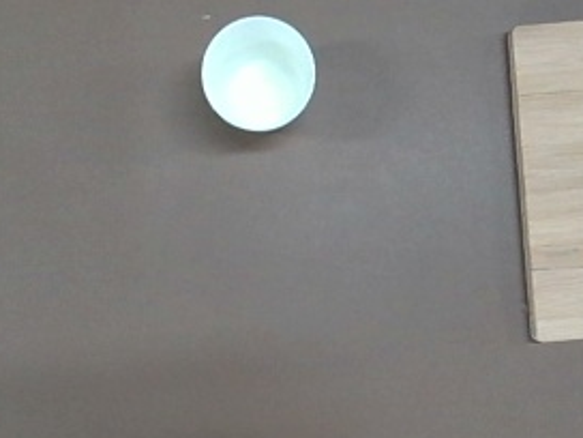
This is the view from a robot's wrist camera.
What's the white cup at x=258, y=59's width? Round it. Tell me briefly.

About 8 cm.

What's the z-distance of the white cup at x=258, y=59 from the camera? Round it. Tell me briefly.

Its depth is about 60 cm.

